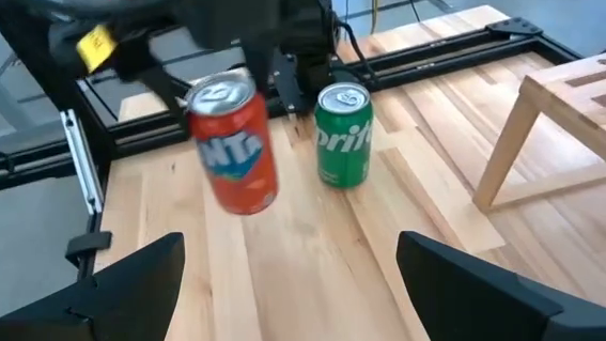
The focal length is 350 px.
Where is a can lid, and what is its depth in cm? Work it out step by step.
Position in the image: (344, 96)
Edges: (319, 98), (369, 98)
Size in the image = 369 - 319 = 50 px
True size ~ 5.4 cm
Distance from the camera = focal length * true size / size in the image = 350 * 5.4 / 50 = 37.8 cm
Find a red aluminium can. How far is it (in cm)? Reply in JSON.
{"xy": [226, 104], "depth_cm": 26.1}
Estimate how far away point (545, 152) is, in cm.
43.1
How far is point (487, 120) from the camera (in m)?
0.486
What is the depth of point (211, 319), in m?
0.367
